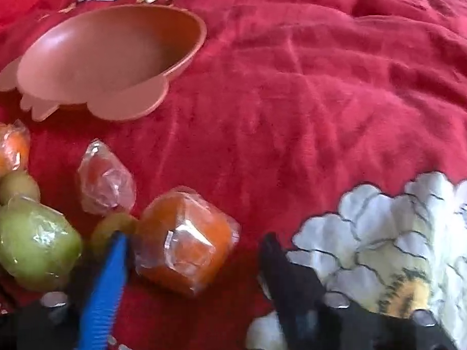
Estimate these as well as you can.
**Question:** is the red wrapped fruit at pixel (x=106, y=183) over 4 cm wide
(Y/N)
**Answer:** N

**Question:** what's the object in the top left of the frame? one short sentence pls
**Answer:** It's a shallow brownish-pink bowl.

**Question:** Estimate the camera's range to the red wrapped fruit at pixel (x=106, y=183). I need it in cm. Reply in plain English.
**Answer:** Depth: 14.1 cm.

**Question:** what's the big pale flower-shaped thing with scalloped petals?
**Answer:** a printed flower pattern

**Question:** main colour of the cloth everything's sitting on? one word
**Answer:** Red

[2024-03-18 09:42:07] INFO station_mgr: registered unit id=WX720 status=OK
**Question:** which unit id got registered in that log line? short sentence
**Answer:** The registered unit id is WX720.

